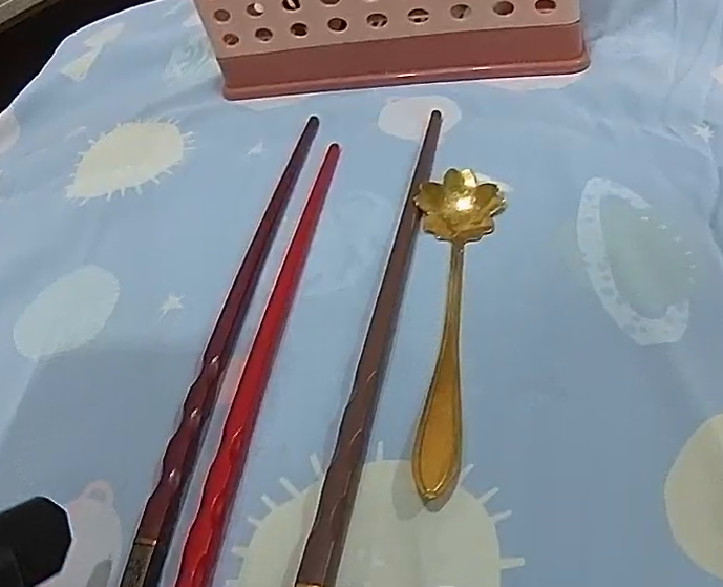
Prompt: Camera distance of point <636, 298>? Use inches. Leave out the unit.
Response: 7.1

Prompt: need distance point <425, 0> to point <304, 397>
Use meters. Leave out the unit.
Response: 0.198

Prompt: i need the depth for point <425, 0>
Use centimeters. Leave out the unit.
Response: 27.7

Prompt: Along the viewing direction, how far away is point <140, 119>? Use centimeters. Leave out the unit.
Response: 34.0

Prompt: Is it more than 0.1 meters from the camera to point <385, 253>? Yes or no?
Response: Yes

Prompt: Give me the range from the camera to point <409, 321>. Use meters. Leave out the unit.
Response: 0.188

